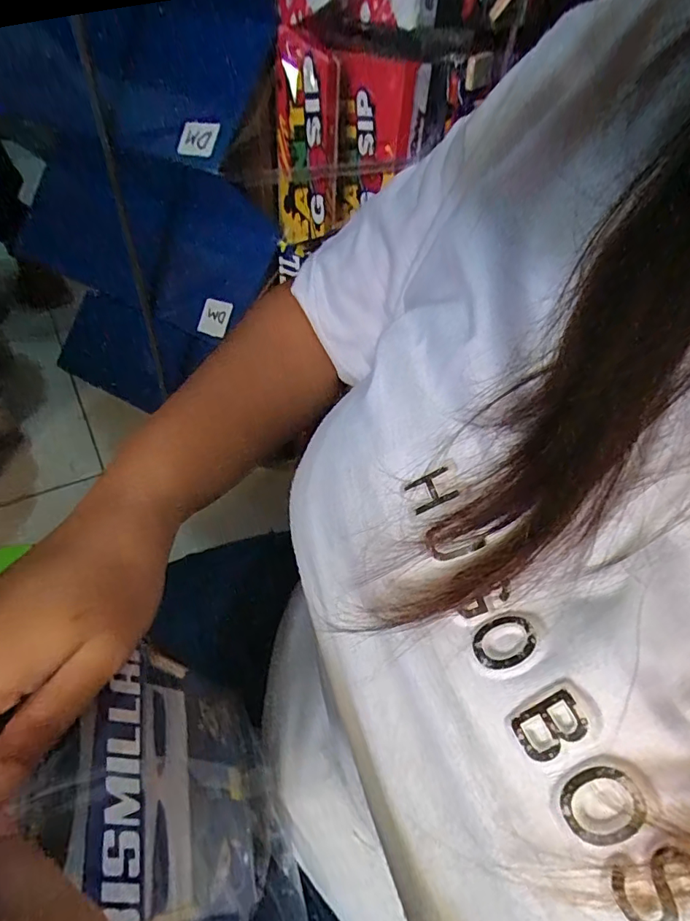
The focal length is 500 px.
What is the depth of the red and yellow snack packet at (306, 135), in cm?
41.7
